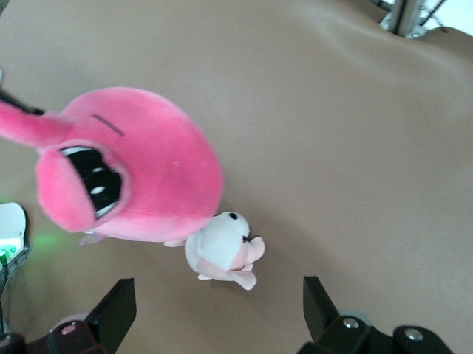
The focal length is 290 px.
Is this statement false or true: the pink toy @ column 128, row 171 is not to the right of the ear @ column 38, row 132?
false
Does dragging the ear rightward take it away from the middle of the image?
no
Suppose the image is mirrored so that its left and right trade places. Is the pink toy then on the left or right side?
right
